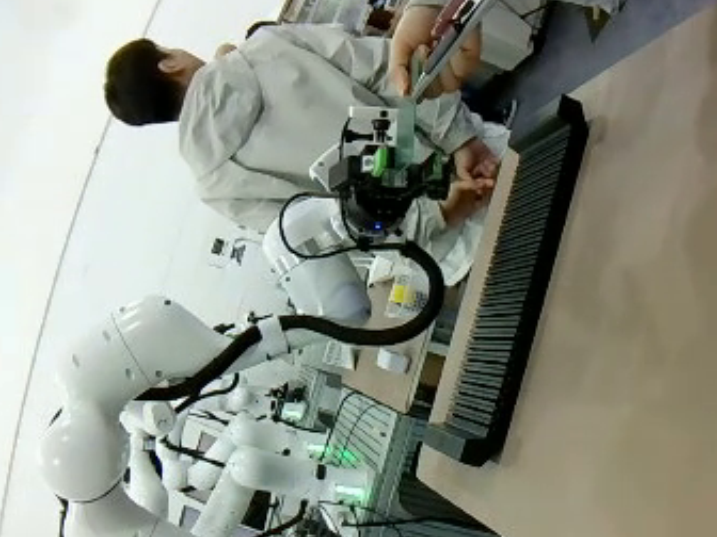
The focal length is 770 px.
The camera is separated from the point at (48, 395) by 485.1 cm.
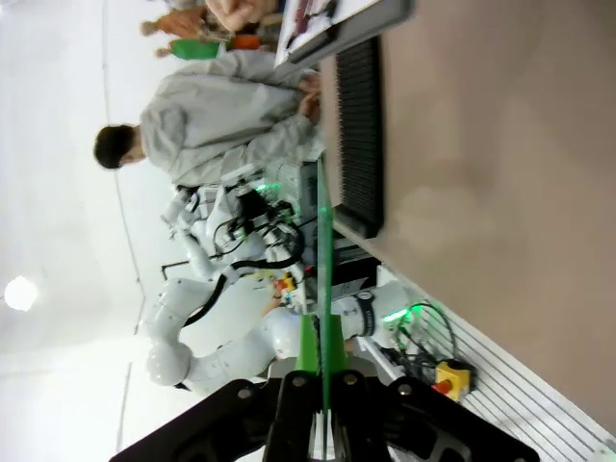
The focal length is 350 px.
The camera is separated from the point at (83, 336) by 394.7 cm.
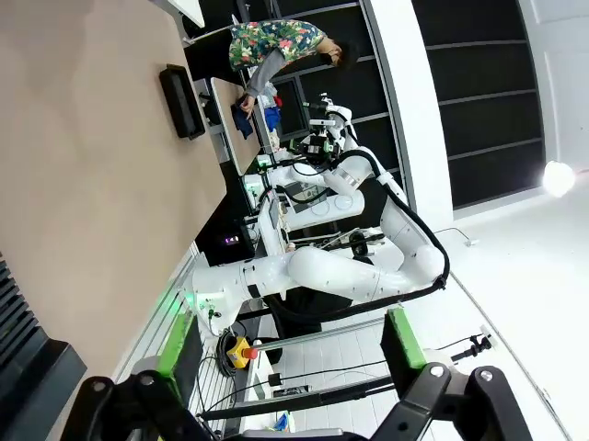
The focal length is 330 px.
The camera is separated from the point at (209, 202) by 83.6 cm.
